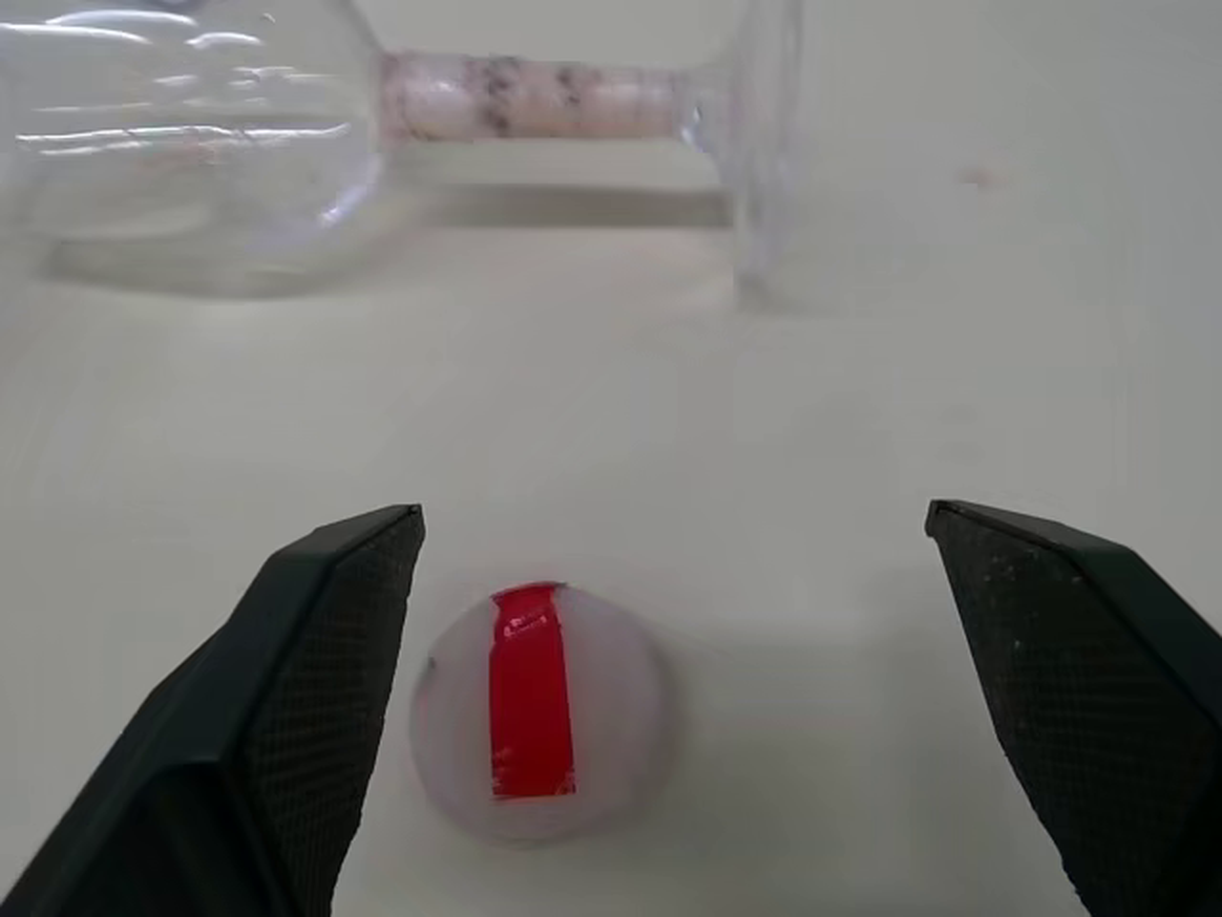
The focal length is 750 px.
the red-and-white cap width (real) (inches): 1.5
